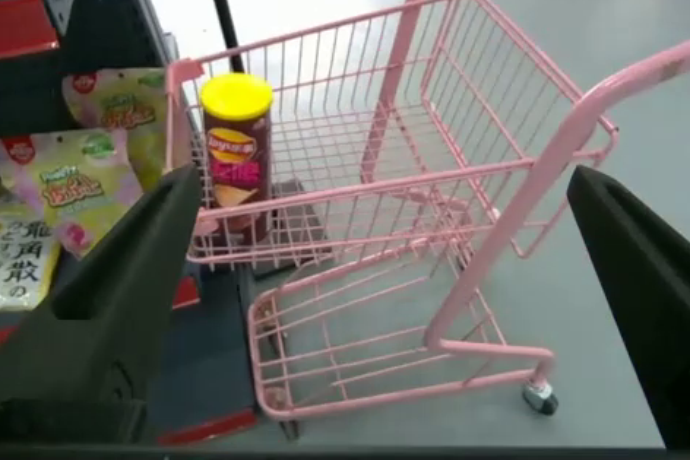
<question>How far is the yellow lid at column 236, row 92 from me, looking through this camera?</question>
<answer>46.7 cm.</answer>
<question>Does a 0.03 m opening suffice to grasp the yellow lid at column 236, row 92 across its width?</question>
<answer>No.</answer>
